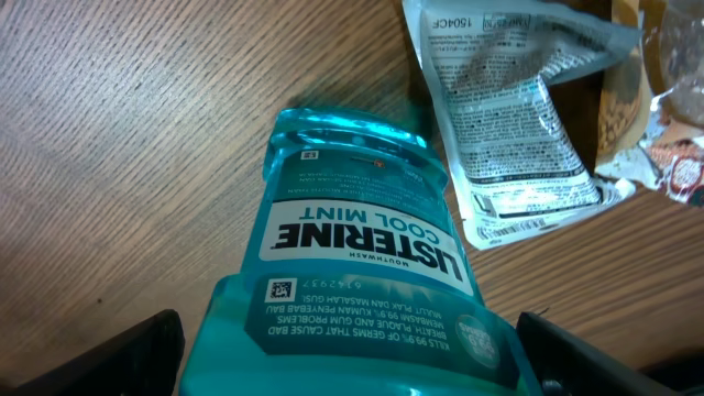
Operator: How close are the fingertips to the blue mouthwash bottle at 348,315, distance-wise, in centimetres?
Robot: 3.2
